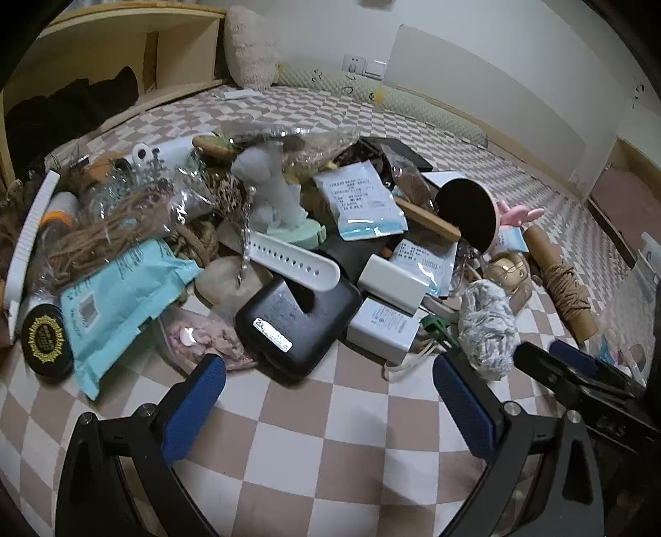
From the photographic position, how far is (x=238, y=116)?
0.412m

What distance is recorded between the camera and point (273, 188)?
0.174 meters

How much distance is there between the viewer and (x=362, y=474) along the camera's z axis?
11.5 centimetres

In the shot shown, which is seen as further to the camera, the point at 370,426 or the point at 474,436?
the point at 370,426

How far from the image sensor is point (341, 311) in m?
0.166

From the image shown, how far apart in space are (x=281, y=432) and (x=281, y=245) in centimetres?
12.1

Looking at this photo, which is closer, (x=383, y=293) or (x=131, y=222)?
(x=131, y=222)

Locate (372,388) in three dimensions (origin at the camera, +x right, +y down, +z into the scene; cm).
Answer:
(3.0, 7.0, 15.7)

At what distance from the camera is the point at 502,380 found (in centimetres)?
16.9

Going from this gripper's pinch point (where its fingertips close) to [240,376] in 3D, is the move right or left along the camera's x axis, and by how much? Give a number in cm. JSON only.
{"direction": "left", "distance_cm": 5.3}

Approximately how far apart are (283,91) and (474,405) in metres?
0.895

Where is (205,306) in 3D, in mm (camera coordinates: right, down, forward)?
(-88, 17, 169)

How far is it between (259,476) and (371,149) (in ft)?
1.038

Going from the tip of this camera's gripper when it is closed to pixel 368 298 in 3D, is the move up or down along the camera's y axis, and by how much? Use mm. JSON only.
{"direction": "up", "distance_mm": 23}

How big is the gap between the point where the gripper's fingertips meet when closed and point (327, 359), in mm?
40

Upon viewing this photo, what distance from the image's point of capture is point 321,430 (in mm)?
131

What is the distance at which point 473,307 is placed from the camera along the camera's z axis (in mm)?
181

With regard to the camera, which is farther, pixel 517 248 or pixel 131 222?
pixel 517 248

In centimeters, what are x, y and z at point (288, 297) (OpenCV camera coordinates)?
(-2.4, 0.9, 15.5)

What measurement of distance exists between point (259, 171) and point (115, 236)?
10.8 centimetres

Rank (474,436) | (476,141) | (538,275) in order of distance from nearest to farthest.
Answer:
1. (474,436)
2. (538,275)
3. (476,141)

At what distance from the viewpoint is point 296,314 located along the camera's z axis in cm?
15.2

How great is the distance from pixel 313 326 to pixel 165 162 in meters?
0.172

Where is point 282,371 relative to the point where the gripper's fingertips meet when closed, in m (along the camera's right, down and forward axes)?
(-0.026, 0.017, 0.011)

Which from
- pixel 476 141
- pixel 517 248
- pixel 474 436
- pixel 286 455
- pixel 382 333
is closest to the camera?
pixel 474 436

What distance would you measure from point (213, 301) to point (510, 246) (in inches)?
11.63

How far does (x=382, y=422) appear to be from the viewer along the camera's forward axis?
0.140m
